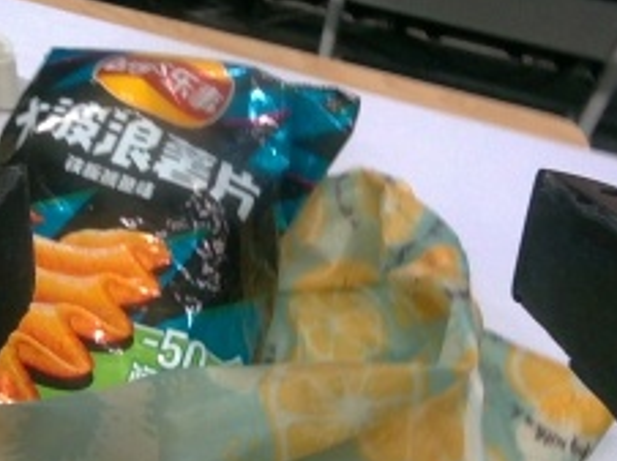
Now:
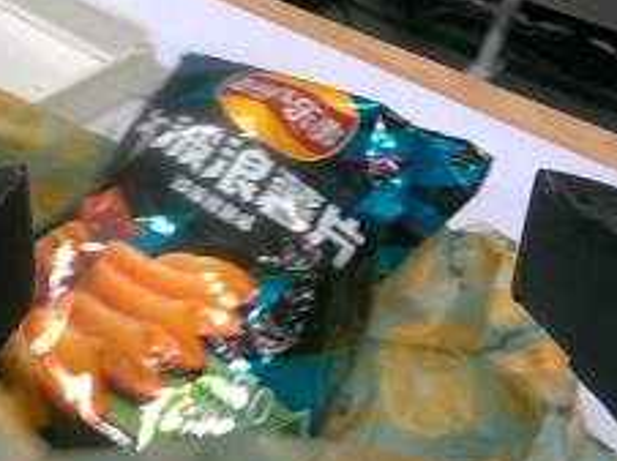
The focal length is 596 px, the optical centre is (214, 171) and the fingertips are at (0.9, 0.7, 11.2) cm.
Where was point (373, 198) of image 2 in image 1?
[261, 154]
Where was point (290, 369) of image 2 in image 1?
[216, 319]
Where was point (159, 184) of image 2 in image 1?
[51, 166]
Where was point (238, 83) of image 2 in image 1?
[112, 63]
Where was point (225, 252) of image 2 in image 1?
[130, 221]
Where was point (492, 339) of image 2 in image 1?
[390, 258]
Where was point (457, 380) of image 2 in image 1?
[365, 313]
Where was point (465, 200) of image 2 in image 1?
[342, 143]
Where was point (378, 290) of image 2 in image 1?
[280, 244]
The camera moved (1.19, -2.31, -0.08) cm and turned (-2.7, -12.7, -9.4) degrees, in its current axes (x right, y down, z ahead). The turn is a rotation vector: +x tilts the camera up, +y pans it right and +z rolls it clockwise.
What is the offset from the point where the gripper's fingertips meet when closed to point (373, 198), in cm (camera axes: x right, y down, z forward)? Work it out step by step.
Same point in image 1: (261, 154)
Lens distortion: small
With the camera's turn undone = (261, 154) rotated by (2.7, 12.7, 9.4) degrees = (403, 144)
Disparity in y = 144 − 198 = -54 px
Pixels from centre = 144 − 171 = -27 px
Depth = (focal length × move down − pixels from centre × move ahead) ÷ disparity = (596 × (-2.31) − (-27) × (-0.08)) ÷ (-54) = (-1376.76 − 2.16) ÷ (-54) = -1378.92 ÷ (-54) = 25.5 cm
Right of the camera = (x − centre x) × depth ÷ focal length = (373 − 214) × 25.5 ÷ 596 = 6.8 cm
Down from the camera = (y − centre y) × depth ÷ focal length = (198 − 171) × 25.5 ÷ 596 = 1.2 cm
Offset = (right, down, depth) − fingertips = (6.8, 1.2, 25.5) − (0.9, 0.7, 11.2) = (5.9, 0.5, 14.3) cm
Is that point where the fingertips would close? no
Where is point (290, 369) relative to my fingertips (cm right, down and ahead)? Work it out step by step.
Same point in image 1: (216, 319)
Lens distortion: small
With the camera's turn undone = (216, 319) rotated by (2.7, 12.7, 9.4) degrees = (327, 302)
Disparity in y = 302 − 369 = -67 px
Pixels from centre = 302 − 171 = 131 px
Depth = (focal length × move down − pixels from centre × move ahead) ÷ disparity = (596 × (-2.31) − 131 × (-0.08)) ÷ (-67) = (-1376.76 − (-10.48)) ÷ (-67) = -1366.28 ÷ (-67) = 20.4 cm
Right of the camera = (x − centre x) × depth ÷ focal length = (290 − 214) × 20.4 ÷ 596 = 2.6 cm
Down from the camera = (y − centre y) × depth ÷ focal length = (369 − 171) × 20.4 ÷ 596 = 6.8 cm
Offset = (right, down, depth) − fingertips = (2.6, 6.8, 20.4) − (0.9, 0.7, 11.2) = (1.7, 6.1, 9.2) cm
Is that point where the fingertips would close? no
